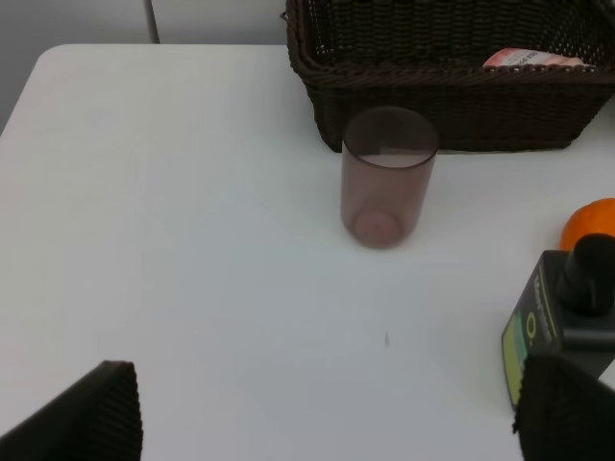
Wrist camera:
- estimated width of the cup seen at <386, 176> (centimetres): 6.3
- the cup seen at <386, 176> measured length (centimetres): 11.0
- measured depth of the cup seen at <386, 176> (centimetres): 39.8
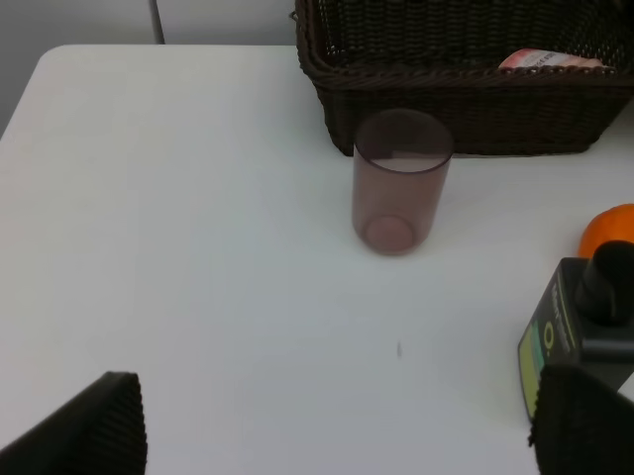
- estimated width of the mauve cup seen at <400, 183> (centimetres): 6.2
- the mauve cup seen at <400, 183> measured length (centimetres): 11.0
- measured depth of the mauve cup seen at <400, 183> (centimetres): 39.9
